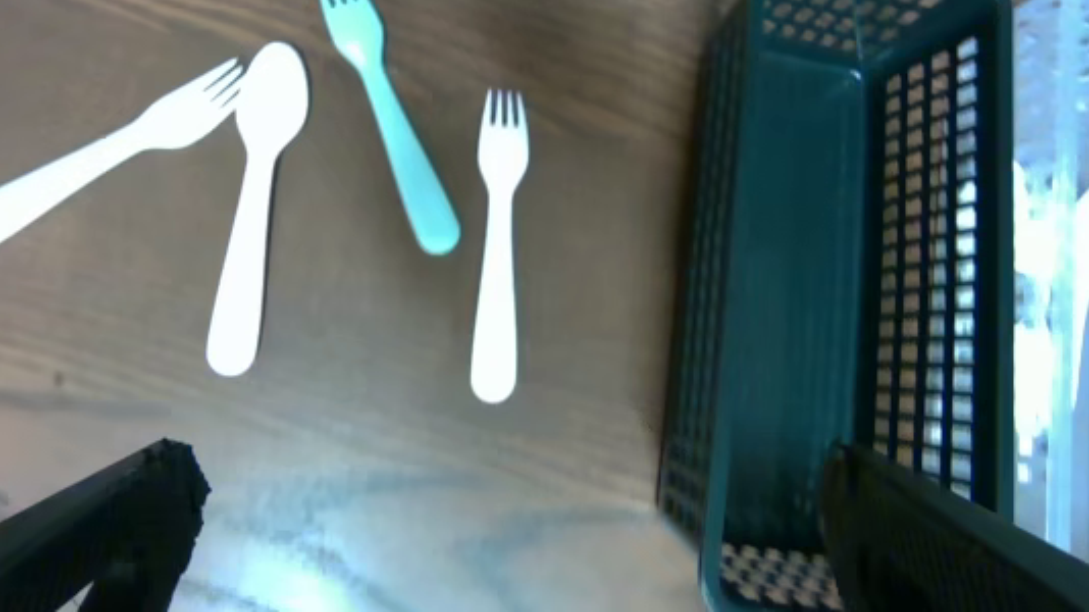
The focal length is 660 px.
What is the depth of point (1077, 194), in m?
0.381
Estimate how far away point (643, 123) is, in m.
0.361
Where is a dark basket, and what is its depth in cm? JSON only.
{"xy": [845, 327], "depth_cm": 35.5}
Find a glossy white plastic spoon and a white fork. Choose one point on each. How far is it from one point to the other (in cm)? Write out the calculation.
Glossy white plastic spoon: pixel (268, 105), depth ≈ 32.9 cm
White fork: pixel (504, 131), depth ≈ 34.5 cm
Offset across the image ≈ 11.8 cm
Depth offset = 34.5 - 32.9 = 1.6 cm
Distance = √(offset across the image² + depth offset²) = √(11.8² + 1.6²) = 11.9 cm
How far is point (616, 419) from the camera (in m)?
0.333
